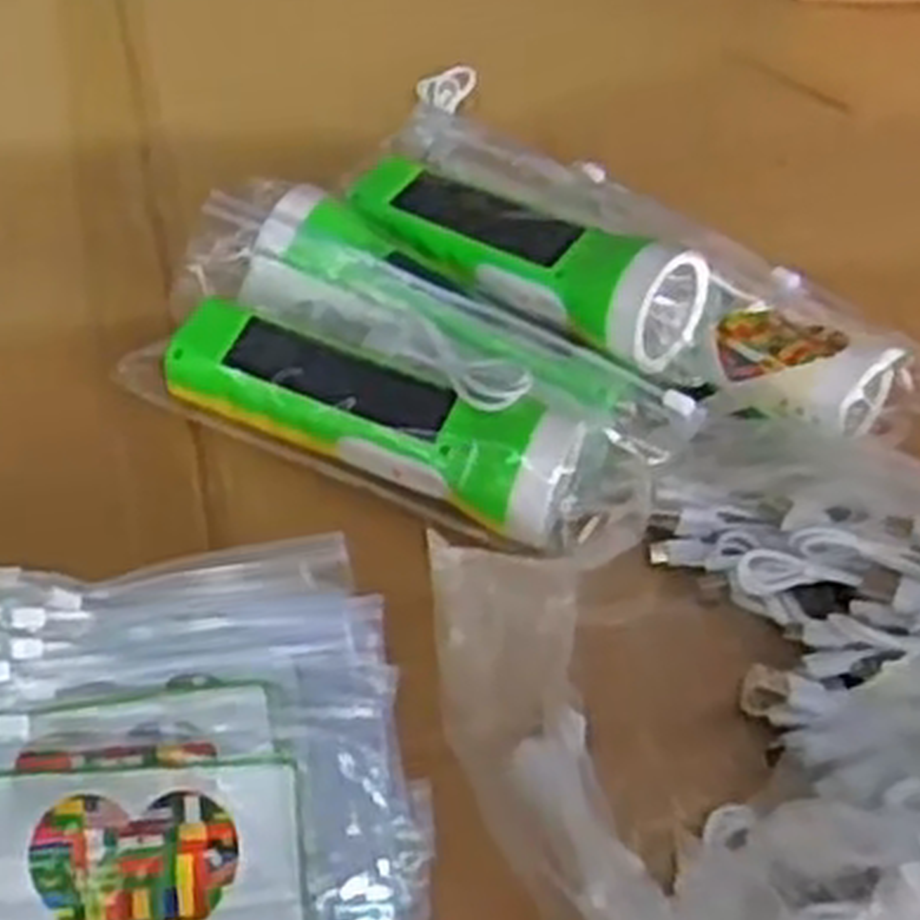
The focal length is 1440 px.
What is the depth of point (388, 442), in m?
0.56
